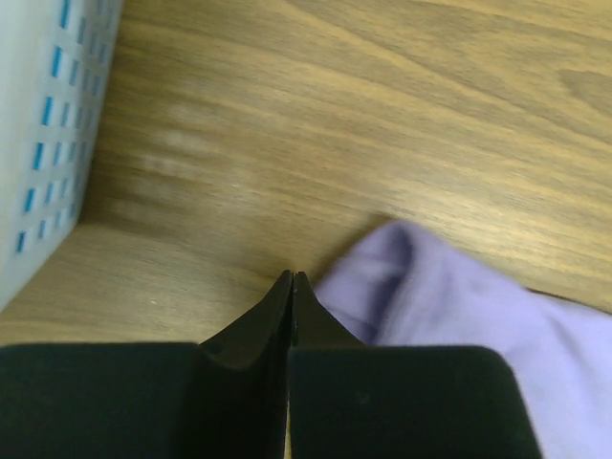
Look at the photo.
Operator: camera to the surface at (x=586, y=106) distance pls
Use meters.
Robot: 0.156 meters from the camera.
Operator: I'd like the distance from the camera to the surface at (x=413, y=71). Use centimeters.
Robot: Maybe 14.9 centimeters.
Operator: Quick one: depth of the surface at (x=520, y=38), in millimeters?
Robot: Depth: 150 millimeters.
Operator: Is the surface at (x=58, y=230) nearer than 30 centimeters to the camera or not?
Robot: Yes.
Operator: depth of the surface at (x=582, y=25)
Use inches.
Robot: 5.9 inches, roughly.
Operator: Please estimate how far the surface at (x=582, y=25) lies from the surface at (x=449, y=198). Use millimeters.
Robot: Roughly 87 millimeters in a straight line.
